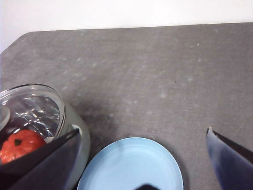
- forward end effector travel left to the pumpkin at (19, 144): 195 mm
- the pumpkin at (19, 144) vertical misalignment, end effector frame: Down by 145 mm
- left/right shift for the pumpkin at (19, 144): Left by 229 mm
